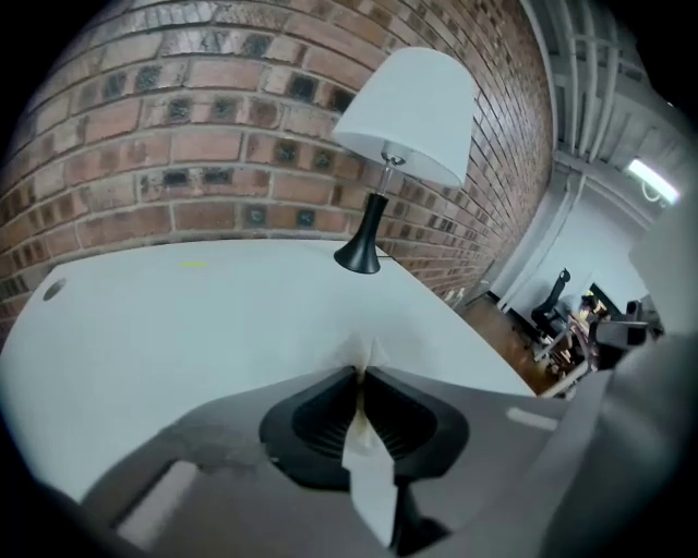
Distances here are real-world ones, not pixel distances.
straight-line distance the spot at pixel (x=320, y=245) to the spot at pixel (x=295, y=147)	19.8 cm
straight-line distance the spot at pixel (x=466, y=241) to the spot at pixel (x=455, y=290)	52.8 cm
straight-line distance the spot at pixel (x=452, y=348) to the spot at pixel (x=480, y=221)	87.9 cm
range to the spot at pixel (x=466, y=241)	78.4 cm
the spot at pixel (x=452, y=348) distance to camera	20.5 cm
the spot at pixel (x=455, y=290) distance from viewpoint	118.8 cm
